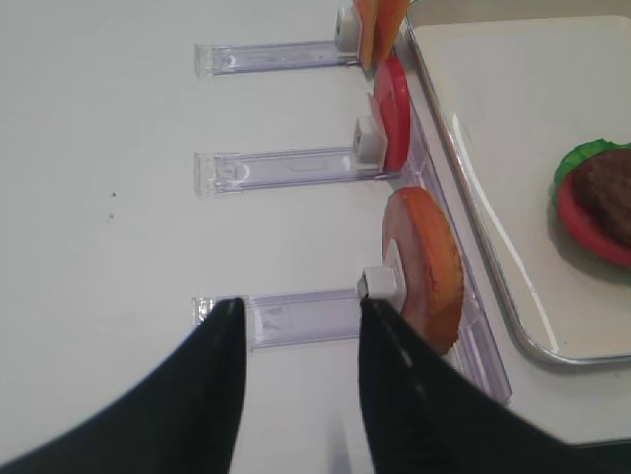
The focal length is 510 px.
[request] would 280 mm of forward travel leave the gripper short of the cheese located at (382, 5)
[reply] Yes
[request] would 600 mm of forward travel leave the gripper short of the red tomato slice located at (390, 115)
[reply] No
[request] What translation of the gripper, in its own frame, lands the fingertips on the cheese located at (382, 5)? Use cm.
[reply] 7.3 to the right; 6.6 up; 35.6 forward
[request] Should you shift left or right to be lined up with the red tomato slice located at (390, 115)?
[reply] right
